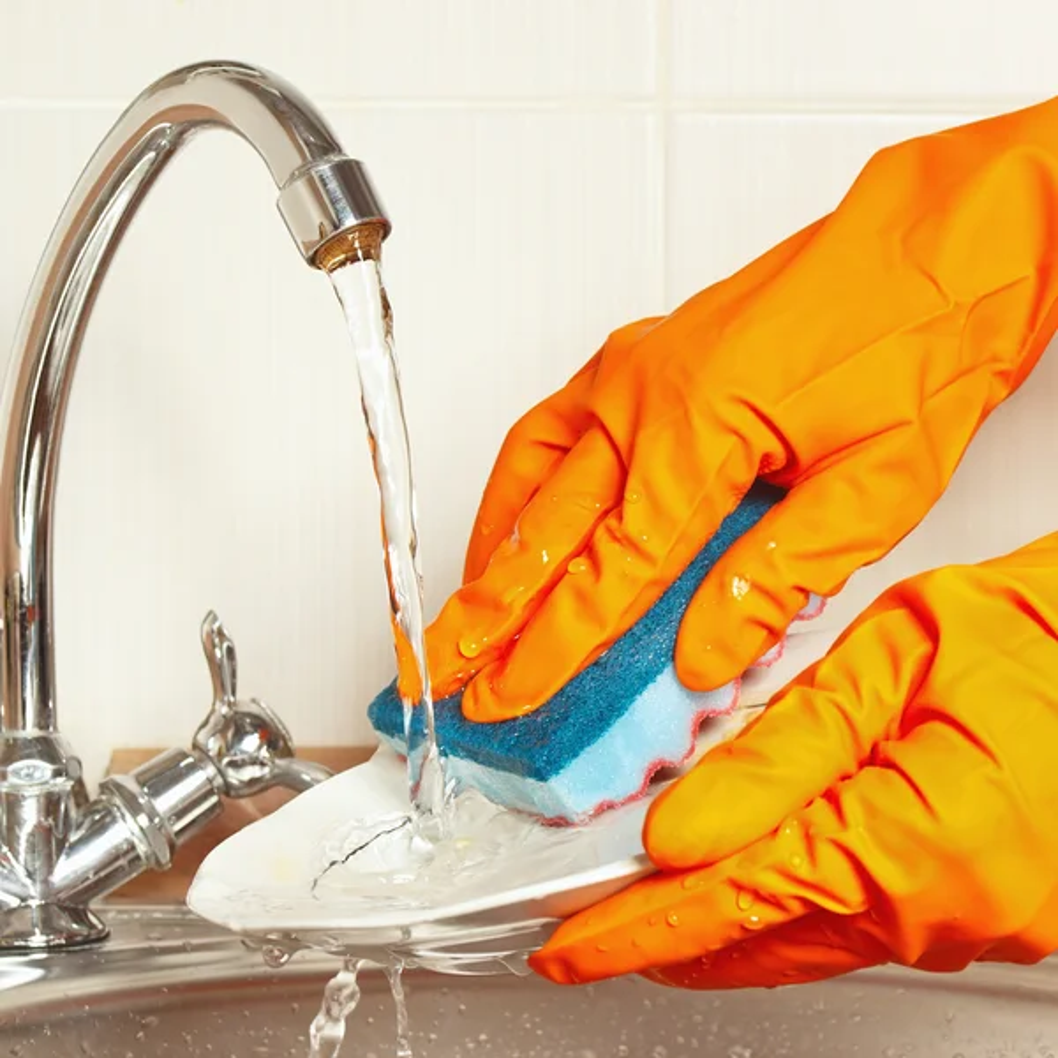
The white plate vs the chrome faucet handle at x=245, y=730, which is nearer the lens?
The white plate.
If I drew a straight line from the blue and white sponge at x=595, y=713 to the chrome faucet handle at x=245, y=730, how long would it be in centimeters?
About 15.7 cm.
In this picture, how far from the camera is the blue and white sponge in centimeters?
About 67.1 cm.
